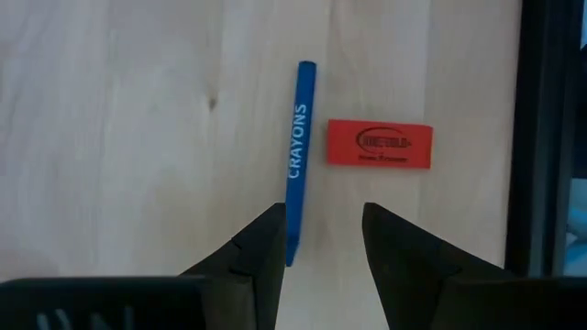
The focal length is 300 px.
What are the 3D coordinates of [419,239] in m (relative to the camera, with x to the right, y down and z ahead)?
(0.032, 0.019, 0.076)

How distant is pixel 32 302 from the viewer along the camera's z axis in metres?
0.035

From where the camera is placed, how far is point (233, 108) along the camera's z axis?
13.0 cm

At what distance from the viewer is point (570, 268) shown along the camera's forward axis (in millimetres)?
144

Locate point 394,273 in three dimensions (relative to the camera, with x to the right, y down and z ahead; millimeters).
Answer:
(25, 27, 76)

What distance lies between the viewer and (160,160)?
127mm

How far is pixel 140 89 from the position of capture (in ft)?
0.415

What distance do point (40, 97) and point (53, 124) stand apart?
0.040 ft

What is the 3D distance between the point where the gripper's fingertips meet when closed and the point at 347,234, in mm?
31

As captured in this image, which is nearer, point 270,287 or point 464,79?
point 270,287

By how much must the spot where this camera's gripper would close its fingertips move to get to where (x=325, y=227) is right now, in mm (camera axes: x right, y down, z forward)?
(3, 8, 25)

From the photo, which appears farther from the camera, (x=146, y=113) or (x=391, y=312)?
(x=146, y=113)

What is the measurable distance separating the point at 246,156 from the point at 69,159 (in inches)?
2.93

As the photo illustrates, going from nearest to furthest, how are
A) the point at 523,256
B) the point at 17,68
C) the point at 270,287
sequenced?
the point at 270,287 → the point at 17,68 → the point at 523,256

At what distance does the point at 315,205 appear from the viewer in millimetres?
134

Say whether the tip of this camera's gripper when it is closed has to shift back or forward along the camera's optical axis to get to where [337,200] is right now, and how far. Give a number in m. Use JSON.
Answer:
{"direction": "forward", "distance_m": 0.025}

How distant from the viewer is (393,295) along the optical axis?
0.255 feet

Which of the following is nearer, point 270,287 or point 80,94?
point 270,287

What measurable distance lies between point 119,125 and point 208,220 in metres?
0.056

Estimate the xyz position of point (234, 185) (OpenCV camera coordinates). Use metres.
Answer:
(-0.027, 0.008, 0.130)

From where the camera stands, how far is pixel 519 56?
0.143m

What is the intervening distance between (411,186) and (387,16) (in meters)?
0.079

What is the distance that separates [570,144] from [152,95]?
0.197 metres

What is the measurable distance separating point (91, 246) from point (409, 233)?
127mm

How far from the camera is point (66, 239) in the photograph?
12.5cm

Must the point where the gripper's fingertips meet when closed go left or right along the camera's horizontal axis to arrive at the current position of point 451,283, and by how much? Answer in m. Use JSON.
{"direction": "right", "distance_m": 0.019}

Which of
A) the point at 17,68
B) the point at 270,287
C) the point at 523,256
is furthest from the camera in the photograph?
the point at 523,256
